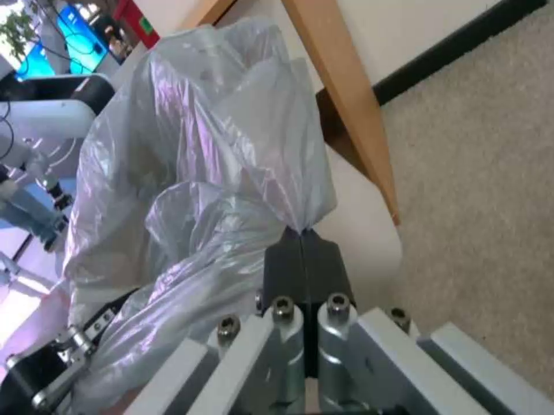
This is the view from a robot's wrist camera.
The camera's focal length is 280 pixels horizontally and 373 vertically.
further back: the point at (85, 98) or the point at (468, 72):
The point at (85, 98)
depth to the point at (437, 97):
0.65 metres
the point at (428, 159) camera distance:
0.59 metres
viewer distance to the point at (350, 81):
0.56 metres
